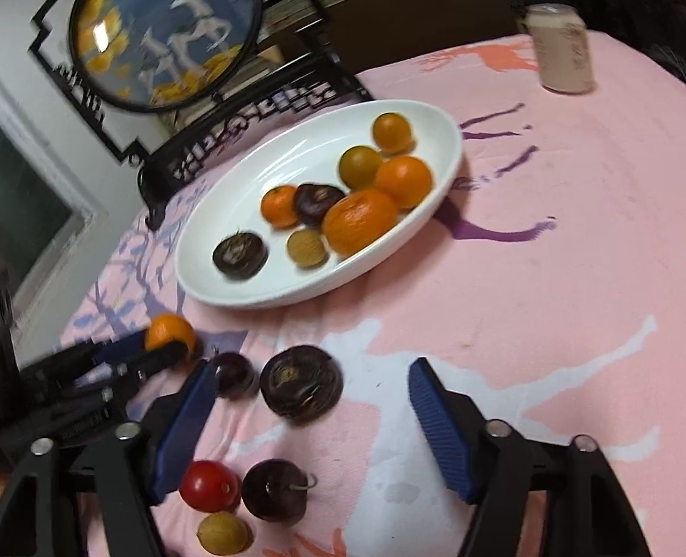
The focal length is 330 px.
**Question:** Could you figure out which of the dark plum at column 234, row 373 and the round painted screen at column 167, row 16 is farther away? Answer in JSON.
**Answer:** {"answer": "round painted screen"}

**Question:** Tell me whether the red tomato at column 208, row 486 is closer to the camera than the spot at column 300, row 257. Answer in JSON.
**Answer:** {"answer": true}

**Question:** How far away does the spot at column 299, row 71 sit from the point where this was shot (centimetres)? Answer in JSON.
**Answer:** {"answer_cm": 40.4}

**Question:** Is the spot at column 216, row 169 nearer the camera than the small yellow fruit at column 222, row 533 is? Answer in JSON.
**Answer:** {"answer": false}

